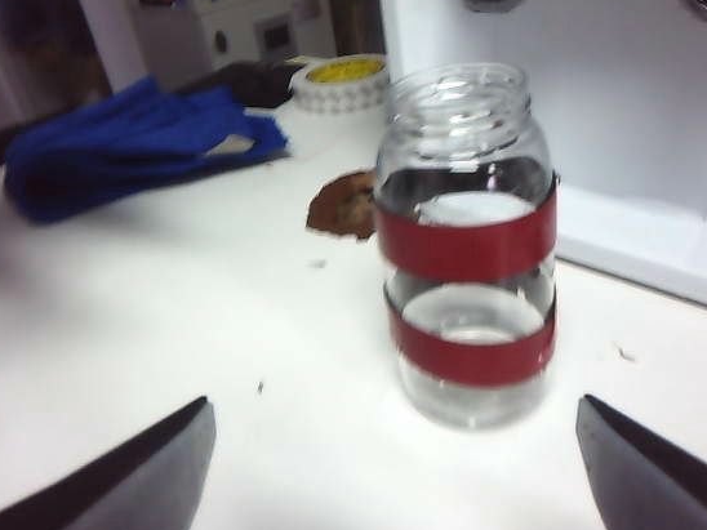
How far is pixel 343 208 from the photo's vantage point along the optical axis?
1.269ft

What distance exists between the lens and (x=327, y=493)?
0.684 ft

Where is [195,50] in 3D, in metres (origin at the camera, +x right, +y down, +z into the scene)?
(-0.424, -0.576, 1.600)

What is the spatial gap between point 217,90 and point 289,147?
12.2cm

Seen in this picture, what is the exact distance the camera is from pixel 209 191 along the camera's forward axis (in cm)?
44.7

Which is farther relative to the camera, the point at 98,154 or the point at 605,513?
the point at 98,154

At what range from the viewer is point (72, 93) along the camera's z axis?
10.680ft

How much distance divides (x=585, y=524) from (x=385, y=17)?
0.25m

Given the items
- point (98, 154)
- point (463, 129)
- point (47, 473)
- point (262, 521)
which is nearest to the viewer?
point (463, 129)

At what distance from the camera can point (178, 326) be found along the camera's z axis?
1.007ft

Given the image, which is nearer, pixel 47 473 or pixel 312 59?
pixel 47 473

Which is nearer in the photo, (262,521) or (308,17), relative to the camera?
(262,521)

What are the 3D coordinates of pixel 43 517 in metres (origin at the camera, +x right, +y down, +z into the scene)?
(-0.034, 0.028, 0.067)

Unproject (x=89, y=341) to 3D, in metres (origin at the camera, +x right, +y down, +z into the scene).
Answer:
(-0.135, 0.039, 0.311)

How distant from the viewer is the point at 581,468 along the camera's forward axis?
200 millimetres

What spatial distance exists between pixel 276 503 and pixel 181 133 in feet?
1.14

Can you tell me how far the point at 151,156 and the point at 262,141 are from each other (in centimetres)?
8.5

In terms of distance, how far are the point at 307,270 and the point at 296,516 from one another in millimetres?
152

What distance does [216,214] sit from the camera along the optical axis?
0.41 meters

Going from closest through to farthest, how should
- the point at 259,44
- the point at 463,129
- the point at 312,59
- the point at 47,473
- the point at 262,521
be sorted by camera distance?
1. the point at 463,129
2. the point at 262,521
3. the point at 47,473
4. the point at 312,59
5. the point at 259,44

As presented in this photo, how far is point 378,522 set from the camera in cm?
19.6

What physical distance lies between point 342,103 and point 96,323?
31.3 centimetres

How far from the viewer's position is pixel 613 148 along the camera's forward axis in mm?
284
